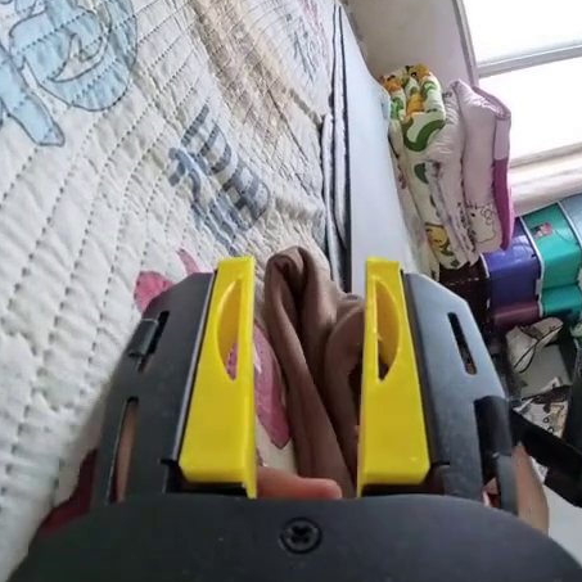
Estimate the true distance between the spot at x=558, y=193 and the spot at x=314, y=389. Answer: 3.155 metres
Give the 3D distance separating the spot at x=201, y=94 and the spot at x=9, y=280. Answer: 0.222 metres
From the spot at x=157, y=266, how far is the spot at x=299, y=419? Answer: 0.160 metres
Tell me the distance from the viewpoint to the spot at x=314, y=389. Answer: 0.271 metres
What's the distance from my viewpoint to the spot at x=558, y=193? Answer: 2.391 metres
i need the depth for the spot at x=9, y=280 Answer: 0.090 metres
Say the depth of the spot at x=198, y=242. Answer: 0.235 metres
